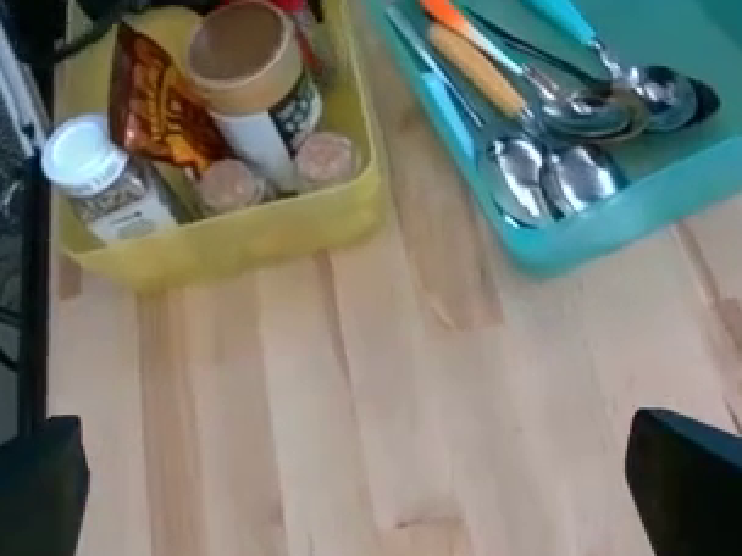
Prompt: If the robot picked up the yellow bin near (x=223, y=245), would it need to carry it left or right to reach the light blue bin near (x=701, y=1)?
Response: Right.

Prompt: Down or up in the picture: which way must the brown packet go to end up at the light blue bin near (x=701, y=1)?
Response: Up.

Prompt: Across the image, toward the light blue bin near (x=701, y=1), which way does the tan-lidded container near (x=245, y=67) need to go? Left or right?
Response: Right.

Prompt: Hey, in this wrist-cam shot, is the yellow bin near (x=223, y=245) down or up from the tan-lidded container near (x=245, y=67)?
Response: Down.

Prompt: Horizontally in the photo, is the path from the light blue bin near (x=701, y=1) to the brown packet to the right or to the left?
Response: Left.

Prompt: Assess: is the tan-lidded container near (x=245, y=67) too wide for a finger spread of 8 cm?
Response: No.

